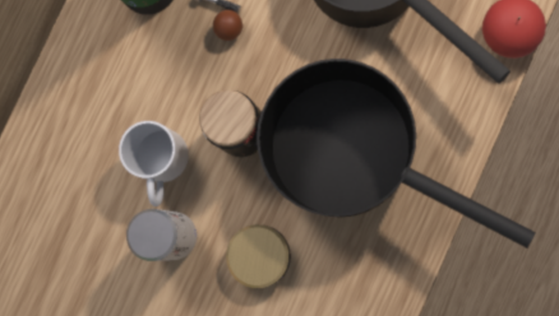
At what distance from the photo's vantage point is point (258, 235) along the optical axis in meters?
1.117

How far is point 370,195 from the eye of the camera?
1135mm

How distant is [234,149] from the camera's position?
107.4cm

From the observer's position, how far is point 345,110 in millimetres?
1152

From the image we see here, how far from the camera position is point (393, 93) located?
108.0 centimetres

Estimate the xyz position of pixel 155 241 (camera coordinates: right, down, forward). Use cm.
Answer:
(-15.6, 10.4, 104.4)

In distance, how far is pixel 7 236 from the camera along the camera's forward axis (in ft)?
3.922

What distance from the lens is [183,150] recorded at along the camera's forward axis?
3.755ft

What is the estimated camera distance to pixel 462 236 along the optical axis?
2043 mm

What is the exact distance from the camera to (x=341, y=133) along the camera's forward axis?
45.24 inches

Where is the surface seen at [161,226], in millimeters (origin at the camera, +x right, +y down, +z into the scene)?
(-148, 85, 1045)

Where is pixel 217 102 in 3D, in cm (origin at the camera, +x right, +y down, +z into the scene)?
(-7.8, -7.1, 105.3)
